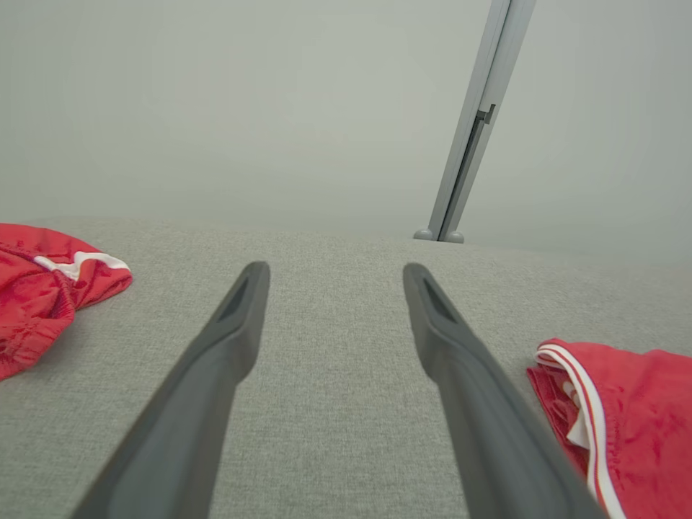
Report the depth value at point <244, 407>.
a: 338 mm b: 218 mm
Answer: b
Does the camera see point <361, 94> from a shorter distance than point <115, 397>?
a: Yes b: No
Answer: b
I'm trying to figure out if point <626, 313> or point <77, 183> is closer to the camera. Which?
a: point <626, 313> b: point <77, 183>
Answer: a
How far does point <584, 56> lie from the point of view of this shot?
a: 413 mm b: 585 mm
Answer: b
